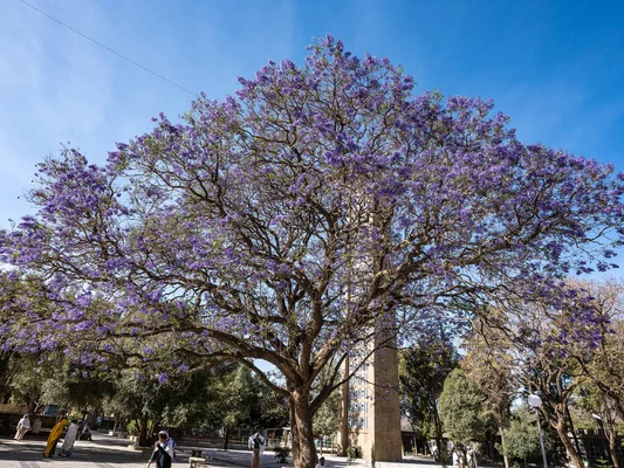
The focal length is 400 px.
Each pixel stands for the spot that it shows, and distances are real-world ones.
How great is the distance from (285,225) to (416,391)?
36.3 metres

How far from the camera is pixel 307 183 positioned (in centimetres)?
977

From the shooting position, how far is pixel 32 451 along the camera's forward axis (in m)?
17.8

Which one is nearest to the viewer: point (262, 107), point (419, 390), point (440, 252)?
point (440, 252)

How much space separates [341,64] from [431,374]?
36.6 m

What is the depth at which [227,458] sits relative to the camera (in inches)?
986

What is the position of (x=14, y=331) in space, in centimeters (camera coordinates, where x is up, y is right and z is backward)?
(-235, -717, -960)

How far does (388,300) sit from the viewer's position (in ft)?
29.9

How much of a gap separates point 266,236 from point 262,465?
17.7m

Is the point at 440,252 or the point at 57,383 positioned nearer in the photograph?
the point at 440,252

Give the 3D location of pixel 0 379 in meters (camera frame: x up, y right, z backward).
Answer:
(-6.89, -14.73, -18.83)

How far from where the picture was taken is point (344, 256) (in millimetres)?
8632

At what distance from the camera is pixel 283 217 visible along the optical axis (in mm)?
9044

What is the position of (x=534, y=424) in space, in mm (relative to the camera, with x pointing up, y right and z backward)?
(-15265, 17843, -32789)

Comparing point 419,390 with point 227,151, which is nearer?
point 227,151

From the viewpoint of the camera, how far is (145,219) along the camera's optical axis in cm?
976

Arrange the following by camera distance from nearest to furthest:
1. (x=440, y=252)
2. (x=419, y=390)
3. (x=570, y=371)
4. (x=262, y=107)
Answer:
(x=440, y=252) → (x=262, y=107) → (x=570, y=371) → (x=419, y=390)

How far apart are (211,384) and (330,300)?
14.8 meters

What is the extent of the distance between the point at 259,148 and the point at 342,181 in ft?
8.35

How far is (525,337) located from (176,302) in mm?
8218

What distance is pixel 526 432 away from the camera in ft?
104

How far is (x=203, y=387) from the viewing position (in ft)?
70.0

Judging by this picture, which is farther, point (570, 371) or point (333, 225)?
point (570, 371)
